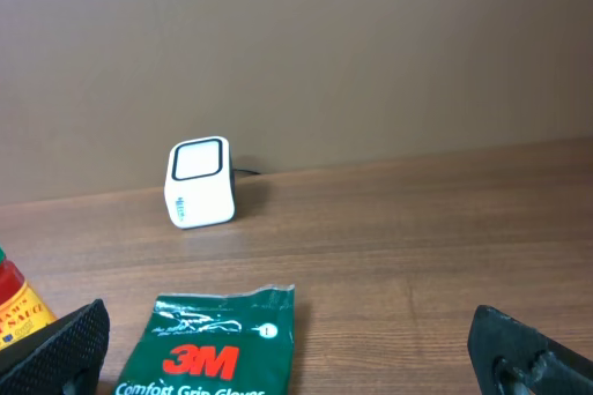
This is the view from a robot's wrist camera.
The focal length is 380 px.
Query: Determine the left-right offset of the bag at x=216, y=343 from the fingertips.
Result: 6.0 centimeters to the left
Query: what depth is the bag at
Result: About 30.8 centimeters
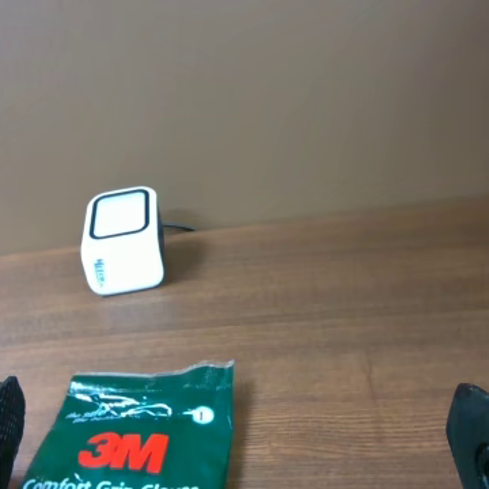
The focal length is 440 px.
Query: Determine the left-right offset of the bag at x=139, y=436 from the fingertips.
Result: 6.8 centimeters to the left
Query: what depth is the bag at
Result: About 30.3 centimeters
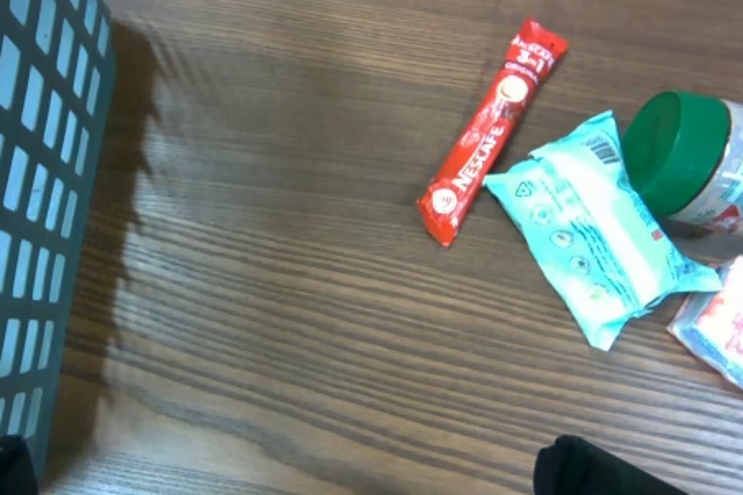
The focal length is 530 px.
Query: Determine the left-right offset of the barcode at x=599, y=145 from the fingertips.
Result: 17.5 centimeters to the right
Query: what depth is the green-lidded jar at
Result: About 26.5 centimeters
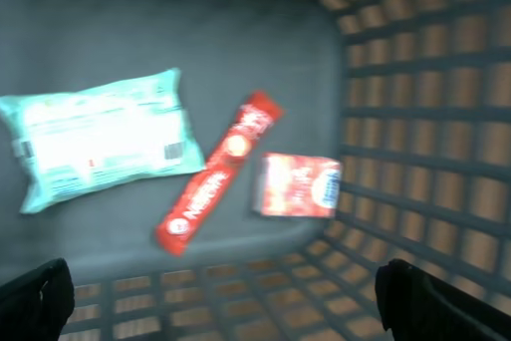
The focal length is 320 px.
Query: Determine the left-right offset of the basket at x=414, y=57 from the fingertips.
Result: 13.9 centimeters to the right
Query: what depth is the red packet at x=260, y=113 at
Result: About 28.2 centimeters
